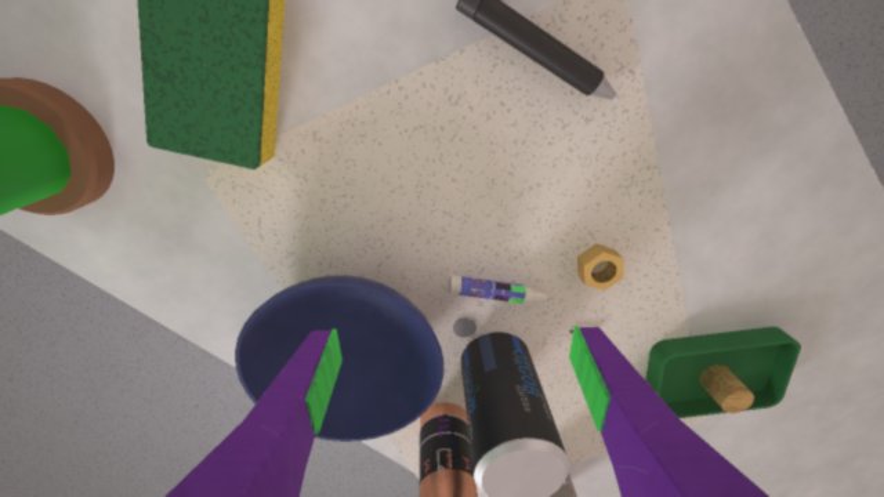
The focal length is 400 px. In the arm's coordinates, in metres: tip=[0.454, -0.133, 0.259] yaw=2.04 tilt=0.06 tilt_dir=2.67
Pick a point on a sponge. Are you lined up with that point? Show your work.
Sponge: pixel (212, 78)
Where the gripper would land: (436, 185)
Offset right in the picture ≈ -0.132 m
Offset up in the picture ≈ 0.080 m
Picture right, in the arm's axes = (cos(yaw), sin(yaw)) = (cos(2.04), sin(2.04)) = (-0.452, 0.892)
Picture up, in the arm's axes = (-sin(yaw), cos(yaw)) = (-0.892, -0.452)
Move = offset right × picture right + offset up × picture up = -0.132 × (-0.452, 0.892) + 0.080 × (-0.892, -0.452) = (-0.012, -0.154) m
Target = tip + move = (0.454, -0.133) + (-0.012, -0.154) = (0.442, -0.287) m
Distance to move = √((-0.012)² + (-0.154)²) = 0.154 m
Lined up (within 0.02 m)? 0.154 ≥ 0.02, so no
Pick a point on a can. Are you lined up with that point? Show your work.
Can: pixel (510, 420)
Where the gripper would land: (436, 185)
Offset right in the picture ≈ 0.043 m
Offset up in the picture ≈ -0.138 m
Picture right, in the arm's axes = (cos(yaw), sin(yaw)) = (cos(2.04), sin(2.04)) = (-0.452, 0.892)
Picture up, in the arm's axes = (-sin(yaw), cos(yaw)) = (-0.892, -0.452)
Move = offset right × picture right + offset up × picture up = 0.043 × (-0.452, 0.892) + (-0.138) × (-0.892, -0.452) = (0.104, 0.101) m
Target = tip + move = (0.454, -0.133) + (0.104, 0.101) = (0.558, -0.032) m
Distance to move = √(0.104² + 0.101²) = 0.145 m
Lined up (within 0.02 m)? 0.145 ≥ 0.02, so no
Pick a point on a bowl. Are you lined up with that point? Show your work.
Bowl: pixel (372, 348)
Where the gripper would land: (436, 185)
Offset right in the picture ≈ -0.064 m
Offset up in the picture ≈ -0.150 m
Picture right, in the arm's axes = (cos(yaw), sin(yaw)) = (cos(2.04), sin(2.04)) = (-0.452, 0.892)
Picture up, in the arm's axes = (-sin(yaw), cos(yaw)) = (-0.892, -0.452)
Move = offset right × picture right + offset up × picture up = -0.064 × (-0.452, 0.892) + (-0.150) × (-0.892, -0.452) = (0.163, 0.011) m
Target = tip + move = (0.454, -0.133) + (0.163, 0.011) = (0.617, -0.122) m
Distance to move = √(0.163² + 0.011²) = 0.163 m
Lined up (within 0.02 m)? 0.163 ≥ 0.02, so no
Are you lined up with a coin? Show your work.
Coin: pixel (464, 326)
Where the gripper would land: (436, 185)
Offset right in the picture ≈ 0.022 m
Offset up in the picture ≈ -0.132 m
Picture right, in the arm's axes = (cos(yaw), sin(yaw)) = (cos(2.04), sin(2.04)) = (-0.452, 0.892)
Picture up, in the arm's axes = (-sin(yaw), cos(yaw)) = (-0.892, -0.452)
Move = offset right × picture right + offset up × picture up = 0.022 × (-0.452, 0.892) + (-0.132) × (-0.892, -0.452) = (0.108, 0.079) m
Target = tip + move = (0.454, -0.133) + (0.108, 0.079) = (0.562, -0.054) m
Distance to move = √(0.108² + 0.079²) = 0.134 m
Lined up (within 0.02 m)? 0.134 ≥ 0.02, so no
